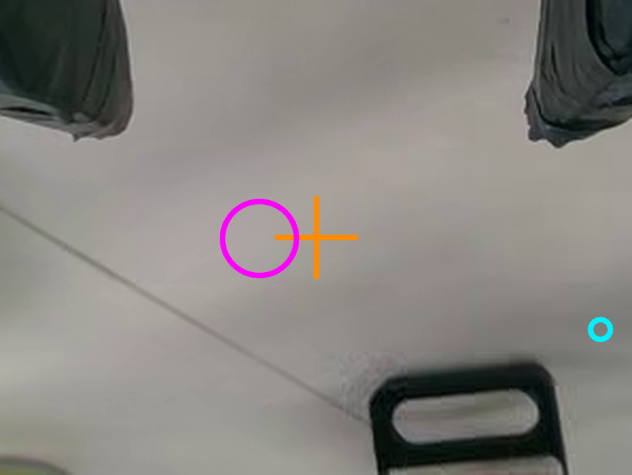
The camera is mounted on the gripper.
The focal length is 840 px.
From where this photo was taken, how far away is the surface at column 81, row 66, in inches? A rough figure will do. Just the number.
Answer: 4
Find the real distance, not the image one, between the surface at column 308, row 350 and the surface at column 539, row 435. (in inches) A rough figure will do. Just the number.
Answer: 4
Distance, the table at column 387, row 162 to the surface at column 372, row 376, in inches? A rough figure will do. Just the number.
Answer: 5
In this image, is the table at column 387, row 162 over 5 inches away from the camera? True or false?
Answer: True.
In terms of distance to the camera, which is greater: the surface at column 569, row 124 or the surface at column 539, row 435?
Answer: surface at column 539, row 435
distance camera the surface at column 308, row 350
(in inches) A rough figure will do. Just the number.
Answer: 13
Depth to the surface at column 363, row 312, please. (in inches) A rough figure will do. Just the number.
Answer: 12
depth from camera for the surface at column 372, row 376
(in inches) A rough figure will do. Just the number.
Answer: 14
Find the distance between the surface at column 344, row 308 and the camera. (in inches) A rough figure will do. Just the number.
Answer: 12
